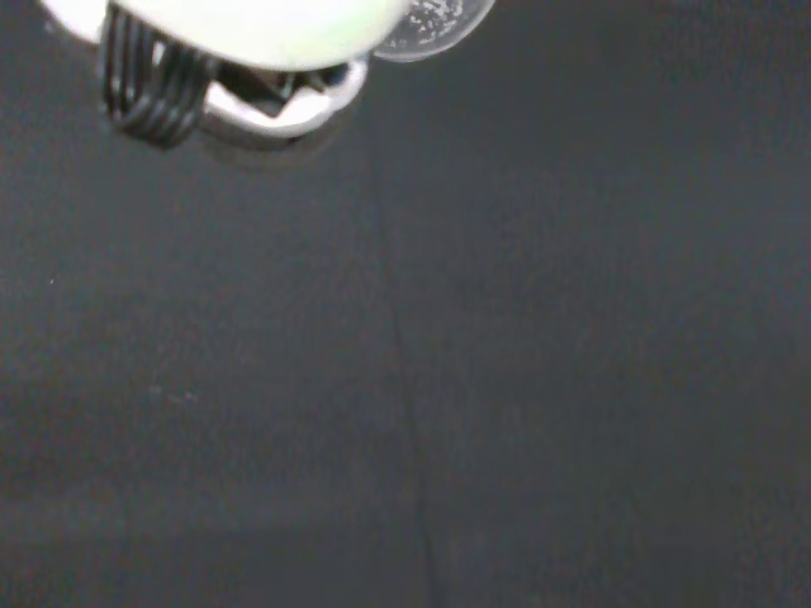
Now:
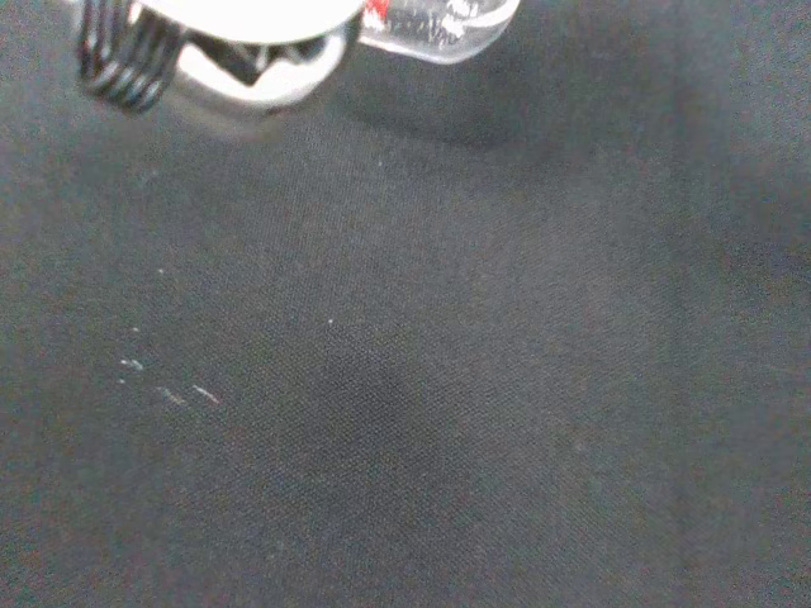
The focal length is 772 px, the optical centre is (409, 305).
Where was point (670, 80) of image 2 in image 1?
[385, 237]
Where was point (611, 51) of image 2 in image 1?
[356, 228]
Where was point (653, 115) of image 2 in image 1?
[379, 254]
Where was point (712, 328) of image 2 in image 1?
[417, 340]
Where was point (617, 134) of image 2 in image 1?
[364, 264]
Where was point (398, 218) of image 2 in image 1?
[269, 312]
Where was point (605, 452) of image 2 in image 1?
[377, 396]
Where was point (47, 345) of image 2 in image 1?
[117, 386]
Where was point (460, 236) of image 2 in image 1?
[299, 316]
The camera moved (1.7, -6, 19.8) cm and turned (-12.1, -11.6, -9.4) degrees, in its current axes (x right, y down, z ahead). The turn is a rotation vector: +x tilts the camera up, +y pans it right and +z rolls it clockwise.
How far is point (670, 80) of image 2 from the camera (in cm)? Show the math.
Match in image 1: (385, 237)
Lens distortion: small
With the camera's turn undone = (385, 237) rotated by (12.1, 11.6, 9.4) degrees = (571, 75)
Parallax in x = 571 - 670 = -99 px
Pixels from centre = 571 - 409 = 162 px
Depth = (focal length · move right - pixels from centre · move ahead) / parallax = (772 · 1.7 - 162 · 19.8) / (-99) = (1312.4 - 3207.6) / (-99) = -1895.2 / (-99) = 19.1 cm
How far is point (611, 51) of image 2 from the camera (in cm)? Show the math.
Match in image 1: (356, 228)
Lens distortion: small
With the camera's turn undone = (356, 228) rotated by (12.1, 11.6, 9.4) degrees = (542, 61)
Parallax in x = 542 - 611 = -69 px
Pixels from centre = 542 - 409 = 133 px
Depth = (focal length · move right - pixels from centre · move ahead) / parallax = (772 · 1.7 - 133 · 19.8) / (-69) = (1312.4 - 2633.4) / (-69) = -1321 / (-69) = 19.1 cm
